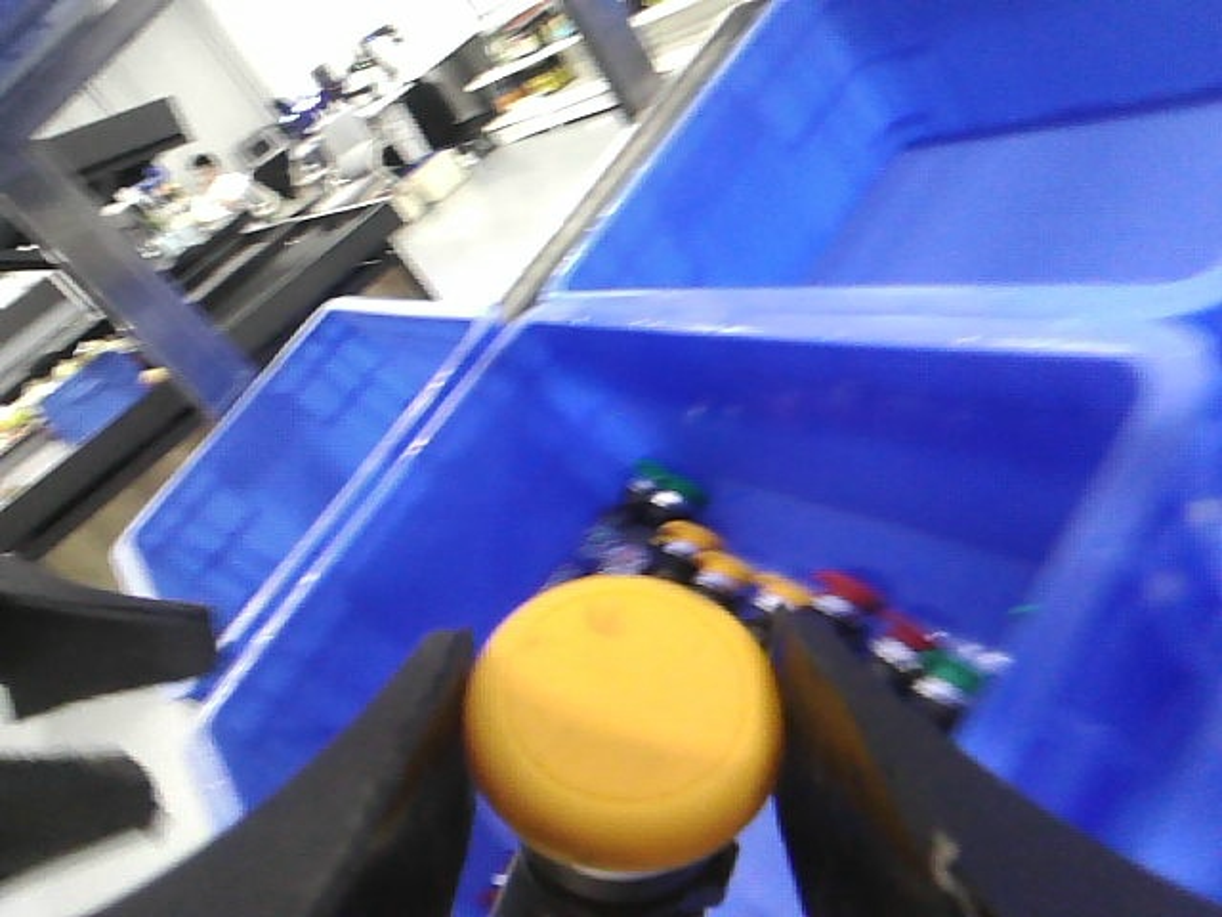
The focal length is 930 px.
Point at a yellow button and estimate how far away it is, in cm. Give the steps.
Position in the image: (625, 707)
Edge pixels: (466, 725), (779, 725)
Size in pixels = 779 − 466 = 313 px
Physical size ≈ 3.1 cm
Distance from the camera = focal length × physical size / size in pixels = 930 × 3.1 / 313 = 9.2 cm
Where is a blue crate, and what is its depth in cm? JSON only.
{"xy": [999, 467], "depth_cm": 36.3}
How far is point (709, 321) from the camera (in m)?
0.434
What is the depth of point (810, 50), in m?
0.689
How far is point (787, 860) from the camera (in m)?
0.077
